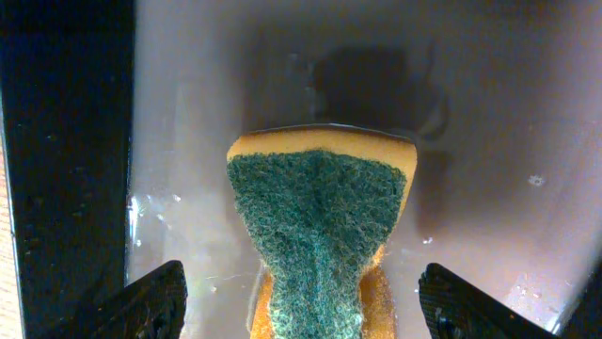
### L/R offset to the sponge from the tips? Answer in millimetres.
6 mm right to line up with the sponge.

### How much do I need to move up or down, in my own frame, to center the gripper on the sponge? Answer in millimetres.
Around 35 mm up, I think.

